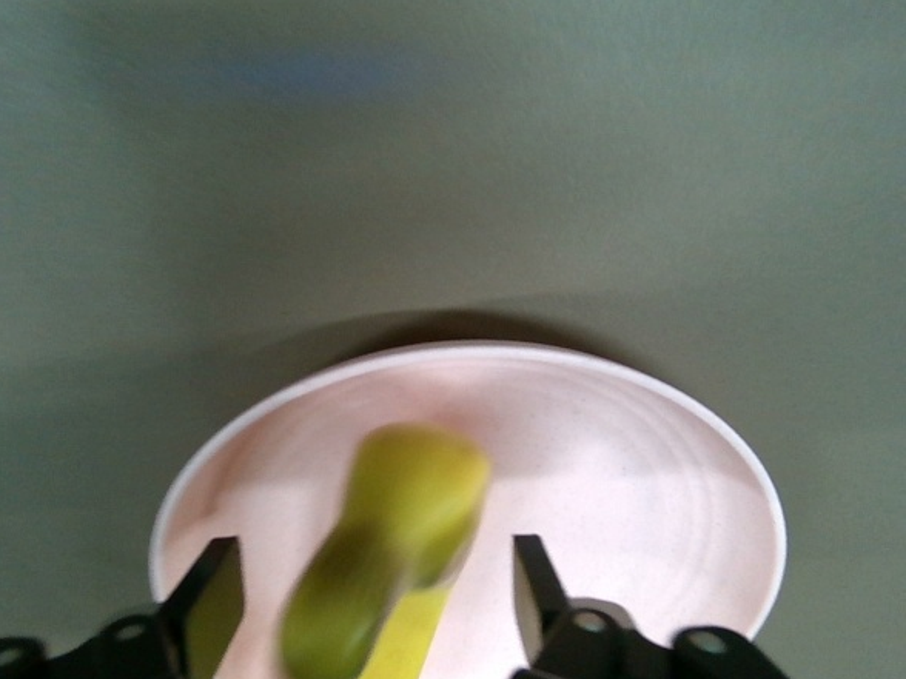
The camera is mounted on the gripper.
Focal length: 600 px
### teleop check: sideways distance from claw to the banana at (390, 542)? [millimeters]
4 right

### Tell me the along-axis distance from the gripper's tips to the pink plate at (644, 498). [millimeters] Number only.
15

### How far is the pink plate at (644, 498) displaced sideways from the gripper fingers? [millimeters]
80 right

